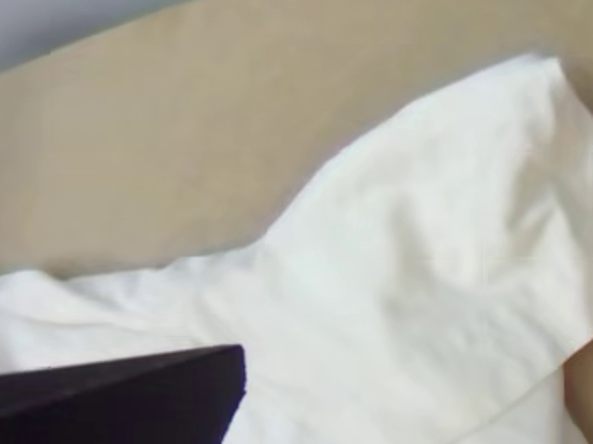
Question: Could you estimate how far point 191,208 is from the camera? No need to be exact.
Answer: 30 centimeters

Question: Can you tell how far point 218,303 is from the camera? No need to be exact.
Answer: 26 centimeters

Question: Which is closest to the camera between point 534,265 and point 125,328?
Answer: point 534,265

